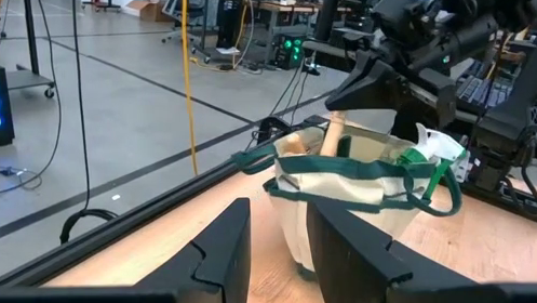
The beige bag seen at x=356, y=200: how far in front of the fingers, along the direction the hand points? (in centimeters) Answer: 22.3 cm
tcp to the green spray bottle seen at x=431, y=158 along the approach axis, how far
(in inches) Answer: 10.4 in
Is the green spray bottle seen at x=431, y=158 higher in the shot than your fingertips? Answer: yes
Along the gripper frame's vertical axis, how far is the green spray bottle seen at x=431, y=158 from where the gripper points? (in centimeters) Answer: 8.9 cm down
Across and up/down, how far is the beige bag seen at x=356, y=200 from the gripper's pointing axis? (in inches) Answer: 4.1 in to the right, 4.7 in down
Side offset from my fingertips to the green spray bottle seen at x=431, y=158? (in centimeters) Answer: 19.8 cm to the right
